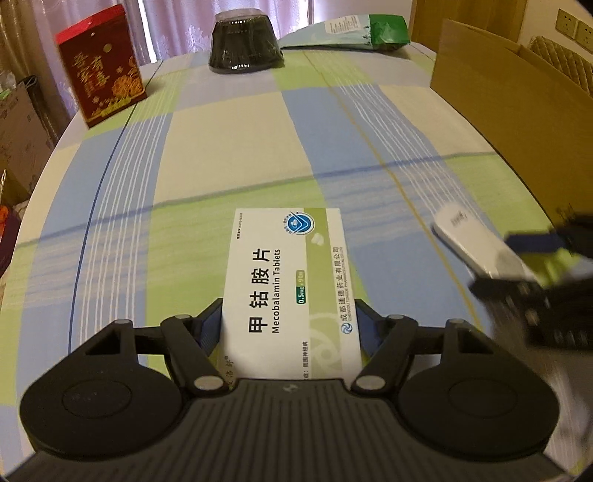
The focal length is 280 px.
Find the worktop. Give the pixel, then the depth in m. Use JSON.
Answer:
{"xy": [230, 156], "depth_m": 0.252}

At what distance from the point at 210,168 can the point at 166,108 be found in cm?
16.6

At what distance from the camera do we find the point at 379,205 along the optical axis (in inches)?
8.45

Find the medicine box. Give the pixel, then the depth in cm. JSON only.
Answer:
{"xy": [292, 274], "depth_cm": 14.7}

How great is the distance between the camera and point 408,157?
0.25m

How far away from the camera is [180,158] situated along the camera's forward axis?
25.4 cm

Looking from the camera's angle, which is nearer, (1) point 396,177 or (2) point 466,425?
(2) point 466,425

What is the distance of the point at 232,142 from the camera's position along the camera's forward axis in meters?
0.27

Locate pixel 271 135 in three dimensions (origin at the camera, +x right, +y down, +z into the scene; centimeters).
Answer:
(-2.0, -10.4, 27.0)

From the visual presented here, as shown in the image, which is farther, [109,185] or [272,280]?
[109,185]

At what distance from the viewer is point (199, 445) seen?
0.131 feet

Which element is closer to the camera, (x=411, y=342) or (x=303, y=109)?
(x=411, y=342)

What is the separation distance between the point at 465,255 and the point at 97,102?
0.47 meters

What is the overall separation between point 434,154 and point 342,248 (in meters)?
0.18

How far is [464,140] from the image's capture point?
276mm

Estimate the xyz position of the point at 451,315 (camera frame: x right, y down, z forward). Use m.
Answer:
(0.108, 0.052, 0.158)

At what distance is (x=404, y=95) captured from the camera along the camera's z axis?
1.095 ft

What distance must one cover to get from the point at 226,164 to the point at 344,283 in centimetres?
16.3

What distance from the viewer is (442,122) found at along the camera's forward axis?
0.30m
